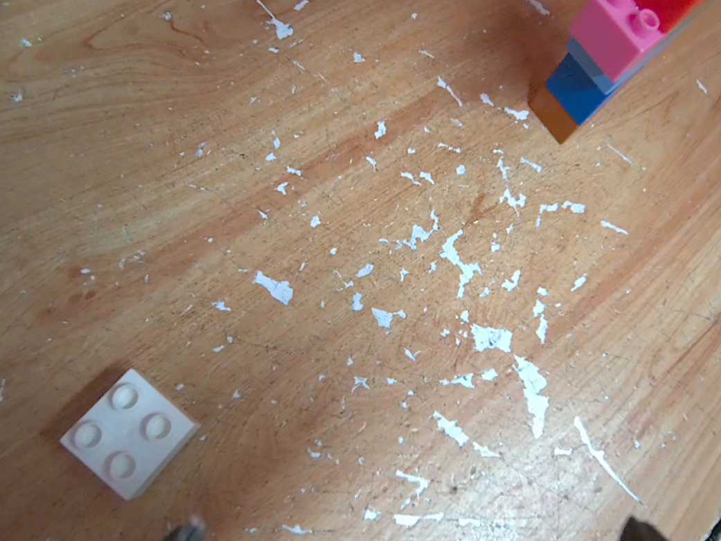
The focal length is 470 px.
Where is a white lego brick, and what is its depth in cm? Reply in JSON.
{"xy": [133, 431], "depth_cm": 17.3}
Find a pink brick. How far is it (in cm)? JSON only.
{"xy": [613, 28], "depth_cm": 19.6}
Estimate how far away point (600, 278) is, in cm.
27.2
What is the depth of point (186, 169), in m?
0.226
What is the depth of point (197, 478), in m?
0.191
